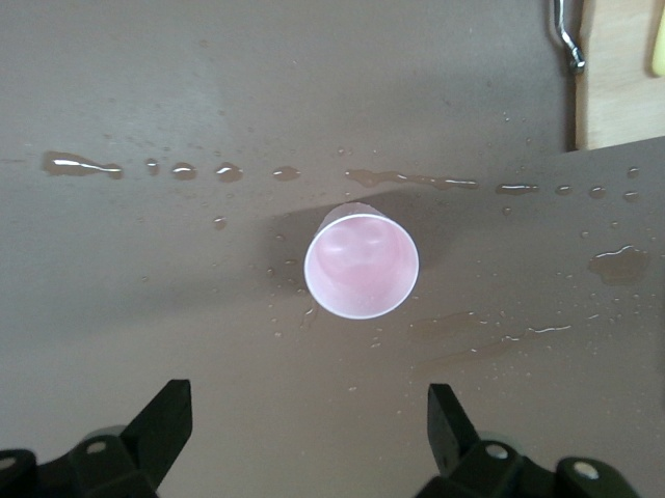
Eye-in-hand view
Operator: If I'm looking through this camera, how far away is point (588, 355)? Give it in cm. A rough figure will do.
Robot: ~40 centimeters
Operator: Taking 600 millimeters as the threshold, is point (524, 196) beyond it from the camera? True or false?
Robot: false
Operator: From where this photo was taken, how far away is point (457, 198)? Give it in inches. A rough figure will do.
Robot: ~14 inches
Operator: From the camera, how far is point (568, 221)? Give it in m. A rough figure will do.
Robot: ~0.35 meters
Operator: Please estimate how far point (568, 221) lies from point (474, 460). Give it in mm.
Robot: ~313 millimeters
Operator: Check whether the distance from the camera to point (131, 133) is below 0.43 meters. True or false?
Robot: true
